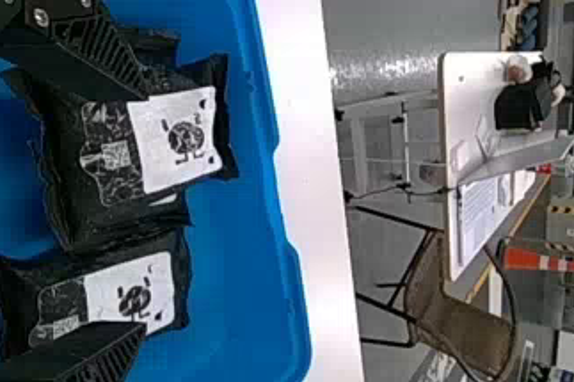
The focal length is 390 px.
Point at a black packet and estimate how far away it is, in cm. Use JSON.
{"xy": [59, 292], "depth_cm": 21.3}
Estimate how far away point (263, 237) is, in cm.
30.9
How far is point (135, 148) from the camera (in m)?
0.215
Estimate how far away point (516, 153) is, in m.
1.106
